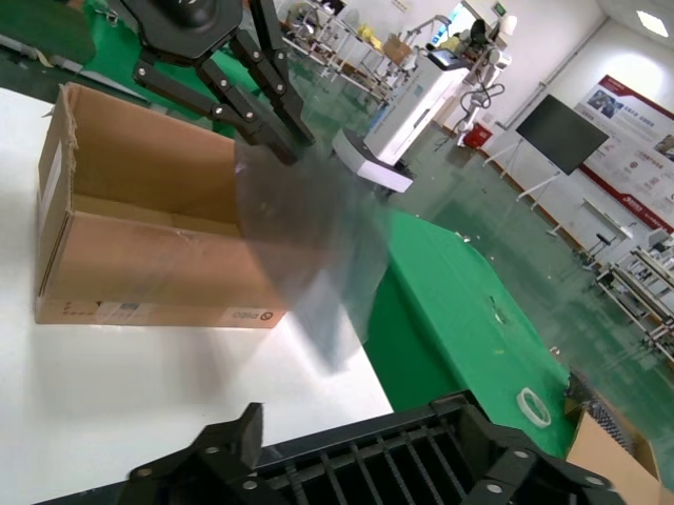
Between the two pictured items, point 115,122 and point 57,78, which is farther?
point 57,78

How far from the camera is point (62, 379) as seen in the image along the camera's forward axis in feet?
1.31

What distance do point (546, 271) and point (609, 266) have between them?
5.404 feet

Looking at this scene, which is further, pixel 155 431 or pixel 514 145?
pixel 514 145

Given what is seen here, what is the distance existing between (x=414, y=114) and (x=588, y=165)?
16.776 ft

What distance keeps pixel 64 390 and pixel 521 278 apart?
482.2cm

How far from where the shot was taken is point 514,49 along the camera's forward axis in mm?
7094

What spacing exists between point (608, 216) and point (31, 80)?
23.847 ft

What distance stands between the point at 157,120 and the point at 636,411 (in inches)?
185.73

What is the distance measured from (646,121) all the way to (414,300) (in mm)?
7366

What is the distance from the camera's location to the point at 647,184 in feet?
20.41

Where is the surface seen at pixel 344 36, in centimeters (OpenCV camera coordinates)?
(7.9, -306.5, 573.6)

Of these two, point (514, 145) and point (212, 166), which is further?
point (514, 145)

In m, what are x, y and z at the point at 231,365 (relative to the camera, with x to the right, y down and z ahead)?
(-0.140, 0.143, 0.532)

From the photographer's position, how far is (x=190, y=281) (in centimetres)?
47.0

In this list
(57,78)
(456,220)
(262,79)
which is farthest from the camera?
(456,220)

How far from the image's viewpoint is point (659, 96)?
20.680ft

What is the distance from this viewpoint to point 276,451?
323 millimetres

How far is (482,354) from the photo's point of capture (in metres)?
1.04

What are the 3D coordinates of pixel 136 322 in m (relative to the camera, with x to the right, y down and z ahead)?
(-0.240, 0.080, 0.486)

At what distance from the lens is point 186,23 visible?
1.004 feet

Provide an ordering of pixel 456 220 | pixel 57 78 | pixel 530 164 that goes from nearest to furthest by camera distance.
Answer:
pixel 57 78 < pixel 456 220 < pixel 530 164

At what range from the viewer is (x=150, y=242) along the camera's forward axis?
0.40 m
